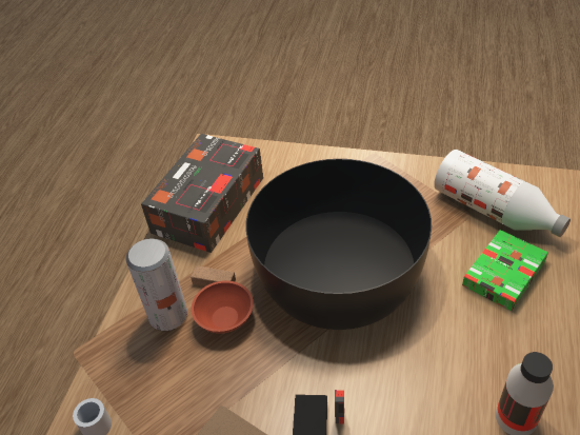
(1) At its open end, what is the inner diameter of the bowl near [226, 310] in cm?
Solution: 7.6
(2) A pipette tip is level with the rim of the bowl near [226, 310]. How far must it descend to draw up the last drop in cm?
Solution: 2.7
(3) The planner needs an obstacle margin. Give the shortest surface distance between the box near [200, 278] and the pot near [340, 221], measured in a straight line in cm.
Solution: 3.4
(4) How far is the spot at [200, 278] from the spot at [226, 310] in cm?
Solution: 6.1
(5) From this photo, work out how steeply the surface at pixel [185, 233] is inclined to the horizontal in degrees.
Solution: 90
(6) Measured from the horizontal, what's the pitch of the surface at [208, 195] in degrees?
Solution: 0
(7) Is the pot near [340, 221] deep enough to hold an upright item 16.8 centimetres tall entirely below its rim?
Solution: No.
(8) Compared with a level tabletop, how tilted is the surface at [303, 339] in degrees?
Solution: 0
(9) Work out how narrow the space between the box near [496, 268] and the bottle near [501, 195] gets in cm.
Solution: 1.3
